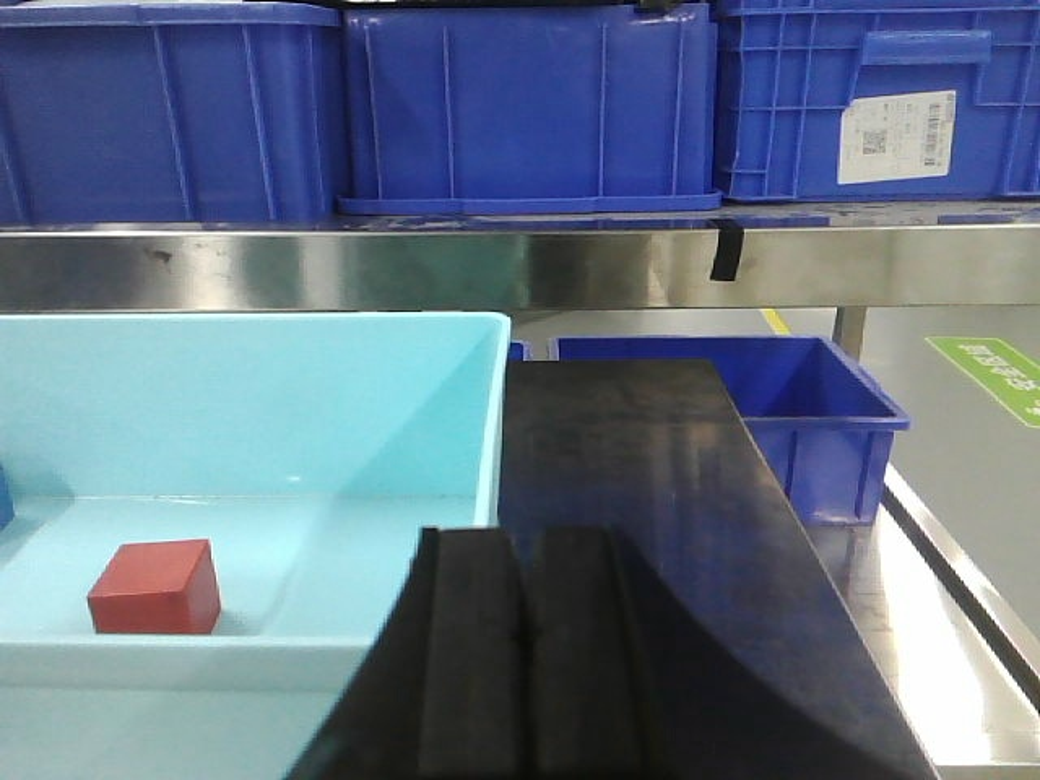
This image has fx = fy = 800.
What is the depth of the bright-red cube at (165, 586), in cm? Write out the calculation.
Physical size ≈ 4.8 cm
Opposite edges: (93, 586), (218, 586)
Size in pixels = 218 - 93 = 125 px
Distance = focal length * physical size / size in pixels = 800 * 4.8 / 125 = 30.7 cm
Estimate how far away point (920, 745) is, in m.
0.285
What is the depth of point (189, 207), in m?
0.643
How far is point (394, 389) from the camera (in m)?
0.414
